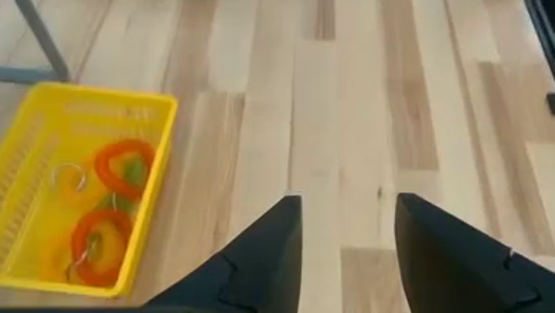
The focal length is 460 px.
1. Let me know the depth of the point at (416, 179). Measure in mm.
392 millimetres
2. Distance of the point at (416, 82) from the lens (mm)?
450 millimetres
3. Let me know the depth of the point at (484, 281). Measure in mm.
64 millimetres
